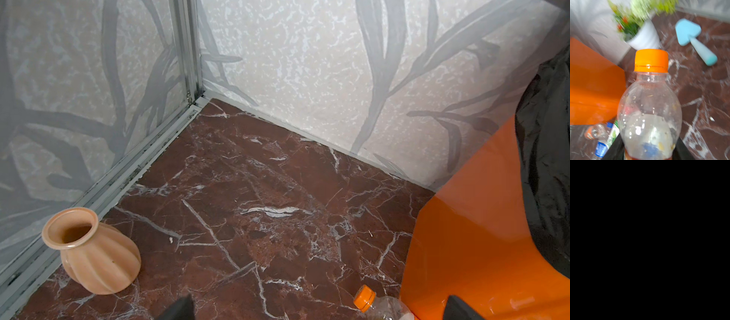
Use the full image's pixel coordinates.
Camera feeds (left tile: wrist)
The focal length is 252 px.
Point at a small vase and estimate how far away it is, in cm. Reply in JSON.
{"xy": [92, 256], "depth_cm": 24.5}
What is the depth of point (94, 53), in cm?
34.9
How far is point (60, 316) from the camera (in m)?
0.29
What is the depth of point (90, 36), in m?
0.34
